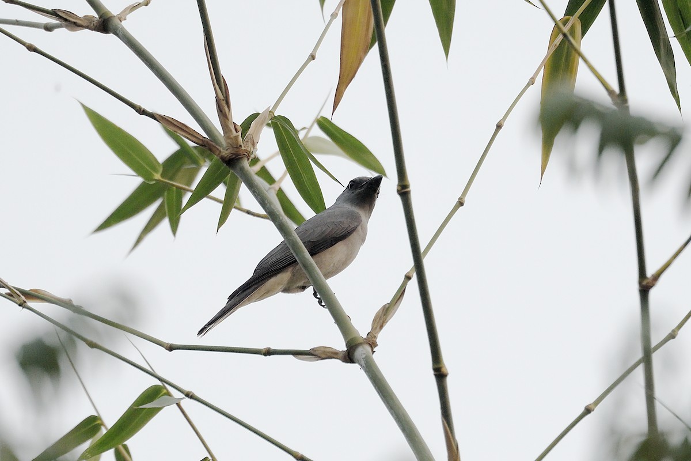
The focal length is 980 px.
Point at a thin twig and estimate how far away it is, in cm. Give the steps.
Pixel: (149, 337)
Edge pixels: (0, 282), (312, 354)
Apparent size = √((312 - 0)² + (354 - 282)²) = 320 px
Physical size ≈ 25.7 cm
Distance = focal length · physical size / apparent size = 980 · 25.7 / 320 = 78.7 cm
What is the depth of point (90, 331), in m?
0.682
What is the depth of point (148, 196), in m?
1.048
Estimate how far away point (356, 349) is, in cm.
77.9
